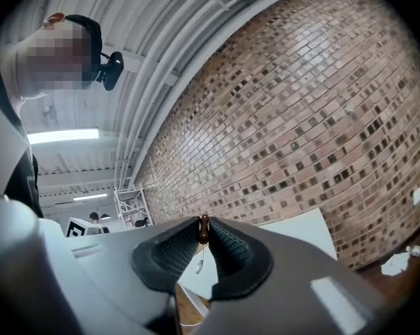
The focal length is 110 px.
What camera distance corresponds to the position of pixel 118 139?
1.861 meters

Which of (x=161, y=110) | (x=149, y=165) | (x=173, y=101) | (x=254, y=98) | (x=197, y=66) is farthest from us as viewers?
(x=149, y=165)

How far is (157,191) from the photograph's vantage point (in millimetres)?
1761

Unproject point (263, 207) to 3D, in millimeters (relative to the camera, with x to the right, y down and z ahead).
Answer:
(383, 292, 717)

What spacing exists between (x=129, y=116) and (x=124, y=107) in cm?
33.5

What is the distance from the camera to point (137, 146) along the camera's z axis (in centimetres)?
213.6

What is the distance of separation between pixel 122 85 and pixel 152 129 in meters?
0.888

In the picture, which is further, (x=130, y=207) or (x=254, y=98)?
(x=130, y=207)

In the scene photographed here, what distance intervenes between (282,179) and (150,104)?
1.725 meters

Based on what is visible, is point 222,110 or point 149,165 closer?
point 222,110

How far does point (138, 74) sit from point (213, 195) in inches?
61.00

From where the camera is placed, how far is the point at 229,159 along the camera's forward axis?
86.0 centimetres

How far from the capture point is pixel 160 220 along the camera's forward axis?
1.837 metres

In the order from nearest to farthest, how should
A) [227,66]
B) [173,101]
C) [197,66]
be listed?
1. [227,66]
2. [197,66]
3. [173,101]

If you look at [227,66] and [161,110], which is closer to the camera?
[227,66]

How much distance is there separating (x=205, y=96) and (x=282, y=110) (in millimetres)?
728

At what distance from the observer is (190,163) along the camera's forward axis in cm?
116.5

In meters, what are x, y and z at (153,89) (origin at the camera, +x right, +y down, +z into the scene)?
(-0.724, -1.008, 1.112)

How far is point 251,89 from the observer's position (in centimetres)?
68.2

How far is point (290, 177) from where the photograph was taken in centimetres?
59.7

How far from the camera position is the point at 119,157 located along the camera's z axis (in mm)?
2018

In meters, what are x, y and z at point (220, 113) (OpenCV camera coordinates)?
(0.090, -0.468, 0.876)

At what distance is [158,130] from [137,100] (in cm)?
55.4
